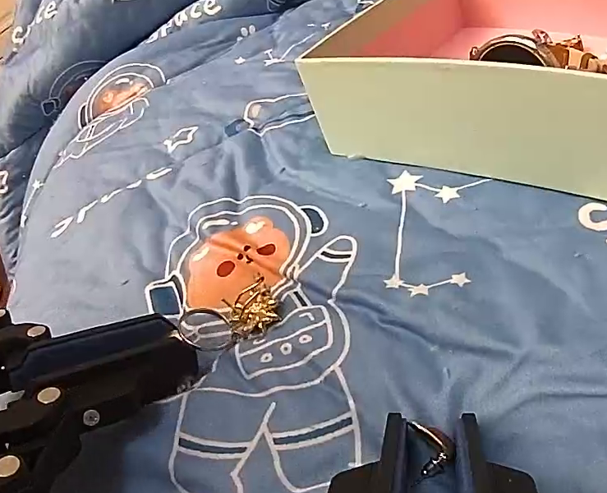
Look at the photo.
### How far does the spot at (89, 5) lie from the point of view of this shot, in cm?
It's about 38.0 centimetres away.

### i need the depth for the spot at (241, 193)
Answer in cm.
About 22.2 centimetres from the camera.

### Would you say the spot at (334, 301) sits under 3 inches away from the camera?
no

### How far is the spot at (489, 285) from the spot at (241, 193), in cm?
Close to 12.0 centimetres.

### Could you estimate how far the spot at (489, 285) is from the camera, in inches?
Depth: 5.6 inches.

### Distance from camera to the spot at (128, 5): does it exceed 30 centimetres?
yes

